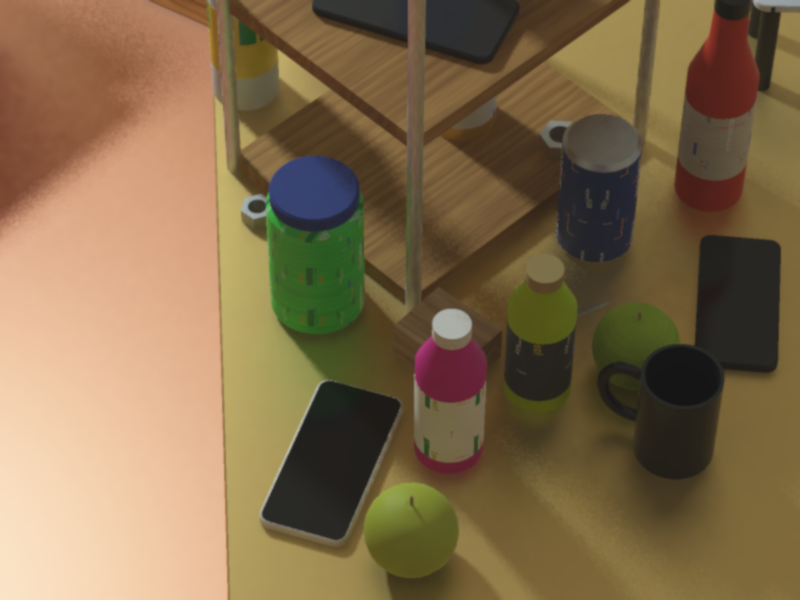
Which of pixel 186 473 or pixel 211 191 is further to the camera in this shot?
pixel 211 191

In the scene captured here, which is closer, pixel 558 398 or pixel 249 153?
pixel 558 398

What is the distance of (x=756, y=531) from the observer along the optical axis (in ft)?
7.079

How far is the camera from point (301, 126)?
2.417 meters

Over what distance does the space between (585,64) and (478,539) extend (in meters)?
0.536

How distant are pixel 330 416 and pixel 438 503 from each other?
161mm

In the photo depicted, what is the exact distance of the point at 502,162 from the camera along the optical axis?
2.390 m

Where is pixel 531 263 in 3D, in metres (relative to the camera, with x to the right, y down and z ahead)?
(0.102, -0.028, 2.141)

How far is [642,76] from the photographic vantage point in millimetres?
2358

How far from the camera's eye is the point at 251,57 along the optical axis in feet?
7.882

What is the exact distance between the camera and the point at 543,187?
7.781 ft

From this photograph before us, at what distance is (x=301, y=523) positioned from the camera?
2.151 metres

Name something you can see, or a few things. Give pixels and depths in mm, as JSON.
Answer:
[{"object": "jar", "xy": [315, 244], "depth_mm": 2192}, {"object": "bottle", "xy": [540, 337], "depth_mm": 2160}]

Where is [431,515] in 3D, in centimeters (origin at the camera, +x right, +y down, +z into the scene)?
(2.4, 16.4, 208.7)

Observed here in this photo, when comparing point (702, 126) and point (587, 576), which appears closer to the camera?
point (587, 576)

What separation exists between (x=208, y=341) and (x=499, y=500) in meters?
0.957

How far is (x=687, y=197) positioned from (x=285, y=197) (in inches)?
15.17

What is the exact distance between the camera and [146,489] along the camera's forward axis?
2947 millimetres
